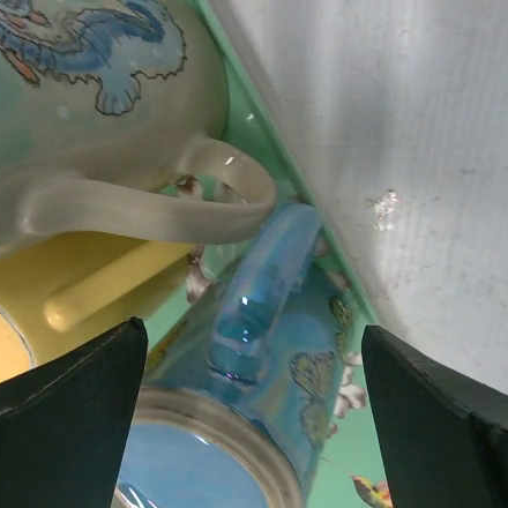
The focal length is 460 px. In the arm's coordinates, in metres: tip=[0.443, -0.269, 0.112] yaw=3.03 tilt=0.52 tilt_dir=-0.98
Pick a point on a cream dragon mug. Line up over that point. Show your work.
Cream dragon mug: pixel (38, 104)
Going straight down, the gripper lands at: (251, 334)
Error right in the picture ≈ -0.052 m
Error up in the picture ≈ 0.071 m
Picture right, in the arm's axes = (cos(yaw), sin(yaw)) = (cos(3.03), sin(3.03)) = (-0.994, 0.111)
Picture up, in the arm's axes = (-sin(yaw), cos(yaw)) = (-0.111, -0.994)
Move = error right × picture right + error up × picture up = -0.052 × (-0.994, 0.111) + 0.071 × (-0.111, -0.994) = (0.044, -0.076) m
Goal = tip + move = (0.443, -0.269) + (0.044, -0.076) = (0.487, -0.345) m
Length of the move = √(0.044² + (-0.076)²) = 0.088 m
Lined up to begin with (within 0.02 m)? 0.088 ≥ 0.02, so no
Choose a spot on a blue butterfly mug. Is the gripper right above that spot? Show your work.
Blue butterfly mug: pixel (258, 404)
Going straight down, the gripper lands at: (251, 334)
Error right in the picture ≈ 0.005 m
Error up in the picture ≈ -0.022 m
Picture right, in the arm's axes = (cos(yaw), sin(yaw)) = (cos(3.03), sin(3.03)) = (-0.994, 0.111)
Picture up, in the arm's axes = (-sin(yaw), cos(yaw)) = (-0.111, -0.994)
Move = error right × picture right + error up × picture up = 0.005 × (-0.994, 0.111) + (-0.022) × (-0.111, -0.994) = (-0.003, 0.022) m
Goal = tip + move = (0.443, -0.269) + (-0.003, 0.022) = (0.440, -0.247) m
Length of the move = √((-0.003)² + 0.022²) = 0.022 m
Lined up (within 0.02 m)? 0.022 ≥ 0.02, so no
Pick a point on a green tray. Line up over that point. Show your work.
Green tray: pixel (361, 468)
Going straight down, the gripper lands at: (251, 334)
Error right in the picture ≈ 0.035 m
Error up in the picture ≈ -0.159 m
Picture right, in the arm's axes = (cos(yaw), sin(yaw)) = (cos(3.03), sin(3.03)) = (-0.994, 0.111)
Picture up, in the arm's axes = (-sin(yaw), cos(yaw)) = (-0.111, -0.994)
Move = error right × picture right + error up × picture up = 0.035 × (-0.994, 0.111) + (-0.159) × (-0.111, -0.994) = (-0.017, 0.162) m
Goal = tip + move = (0.443, -0.269) + (-0.017, 0.162) = (0.426, -0.107) m
Length of the move = √((-0.017)² + 0.162²) = 0.163 m
Lined up to begin with (within 0.02 m)? 0.163 ≥ 0.02, so no
